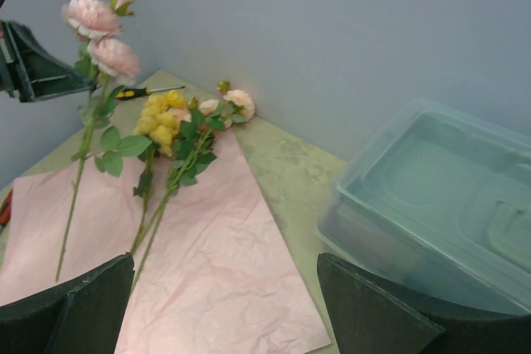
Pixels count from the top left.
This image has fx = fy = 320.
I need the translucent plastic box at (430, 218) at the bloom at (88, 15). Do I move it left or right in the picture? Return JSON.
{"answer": "left"}
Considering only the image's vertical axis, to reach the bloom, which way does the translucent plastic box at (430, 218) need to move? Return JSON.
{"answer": "up"}
